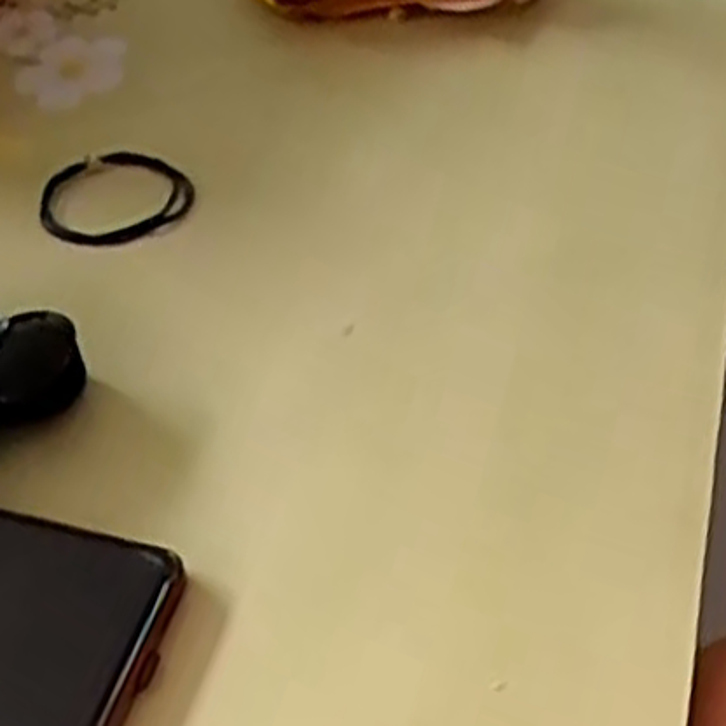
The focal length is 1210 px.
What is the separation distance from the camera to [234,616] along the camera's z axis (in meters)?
0.392

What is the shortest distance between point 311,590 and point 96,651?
71 mm

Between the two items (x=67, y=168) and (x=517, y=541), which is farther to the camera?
(x=67, y=168)

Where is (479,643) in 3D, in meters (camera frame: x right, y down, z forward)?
(0.038, 0.090, 0.392)

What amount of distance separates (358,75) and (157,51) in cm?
10.3

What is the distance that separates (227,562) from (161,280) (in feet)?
0.436

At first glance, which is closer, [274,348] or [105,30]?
[274,348]

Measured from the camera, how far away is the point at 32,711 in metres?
0.363

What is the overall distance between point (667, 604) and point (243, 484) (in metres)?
0.148

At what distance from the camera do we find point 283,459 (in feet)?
1.412

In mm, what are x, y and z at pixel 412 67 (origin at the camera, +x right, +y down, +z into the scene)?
(23, -138, 559)

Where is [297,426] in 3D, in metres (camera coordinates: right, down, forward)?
(-0.024, 0.023, 0.442)

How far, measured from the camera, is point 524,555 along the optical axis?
41.1cm

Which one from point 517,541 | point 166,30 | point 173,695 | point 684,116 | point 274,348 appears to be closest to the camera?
point 173,695

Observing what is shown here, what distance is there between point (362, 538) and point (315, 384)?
0.068 metres

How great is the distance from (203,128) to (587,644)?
11.21 inches

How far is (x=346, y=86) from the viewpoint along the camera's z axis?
21.74 inches

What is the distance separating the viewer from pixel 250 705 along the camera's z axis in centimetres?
37.1

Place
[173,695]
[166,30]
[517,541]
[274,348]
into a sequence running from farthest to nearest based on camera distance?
[166,30], [274,348], [517,541], [173,695]

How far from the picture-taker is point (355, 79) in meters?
0.556

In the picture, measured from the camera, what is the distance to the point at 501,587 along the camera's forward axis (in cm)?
40.4

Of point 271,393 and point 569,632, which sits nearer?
point 569,632

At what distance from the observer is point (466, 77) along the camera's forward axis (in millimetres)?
551
